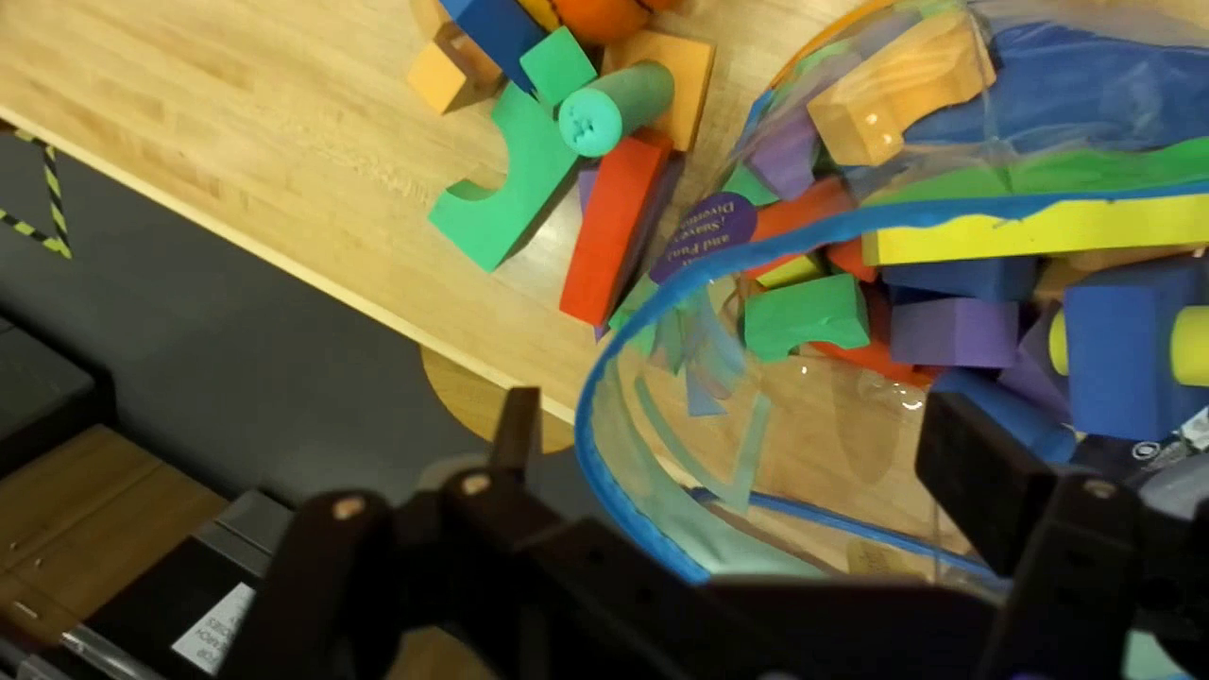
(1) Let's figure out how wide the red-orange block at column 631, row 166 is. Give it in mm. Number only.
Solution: 40
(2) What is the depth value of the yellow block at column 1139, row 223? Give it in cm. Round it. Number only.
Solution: 32
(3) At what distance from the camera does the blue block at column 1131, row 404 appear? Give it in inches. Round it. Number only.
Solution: 13
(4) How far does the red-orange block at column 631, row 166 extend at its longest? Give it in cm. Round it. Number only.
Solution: 15
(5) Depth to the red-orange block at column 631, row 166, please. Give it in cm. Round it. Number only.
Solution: 47
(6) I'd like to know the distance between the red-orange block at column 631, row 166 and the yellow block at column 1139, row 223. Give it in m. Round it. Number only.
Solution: 0.28
